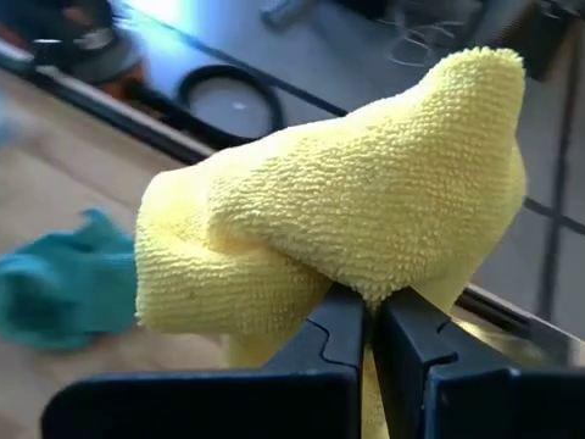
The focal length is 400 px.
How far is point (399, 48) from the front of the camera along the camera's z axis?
2529mm

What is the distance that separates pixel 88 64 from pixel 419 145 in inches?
56.65

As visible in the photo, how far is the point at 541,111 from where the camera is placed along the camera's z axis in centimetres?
235.5

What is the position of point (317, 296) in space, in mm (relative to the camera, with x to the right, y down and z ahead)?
(7, 20, 104)

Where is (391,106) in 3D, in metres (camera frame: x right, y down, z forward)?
(0.024, -0.027, 0.092)

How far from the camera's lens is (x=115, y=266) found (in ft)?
1.253

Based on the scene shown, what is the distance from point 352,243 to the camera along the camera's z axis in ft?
0.293

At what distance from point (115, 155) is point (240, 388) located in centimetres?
58.0

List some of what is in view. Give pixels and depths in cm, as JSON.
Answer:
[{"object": "yellow towel", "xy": [366, 283], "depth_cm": 9.0}]

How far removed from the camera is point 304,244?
9.5 centimetres

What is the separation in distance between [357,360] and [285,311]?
4.5 cm

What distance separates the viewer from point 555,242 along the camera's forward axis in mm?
1723

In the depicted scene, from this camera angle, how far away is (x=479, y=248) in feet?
0.309

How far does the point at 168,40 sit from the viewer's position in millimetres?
2216

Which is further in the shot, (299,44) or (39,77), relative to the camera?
(299,44)

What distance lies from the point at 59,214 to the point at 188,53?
1.920 m

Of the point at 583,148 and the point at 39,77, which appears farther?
the point at 583,148

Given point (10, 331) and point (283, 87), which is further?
point (283, 87)
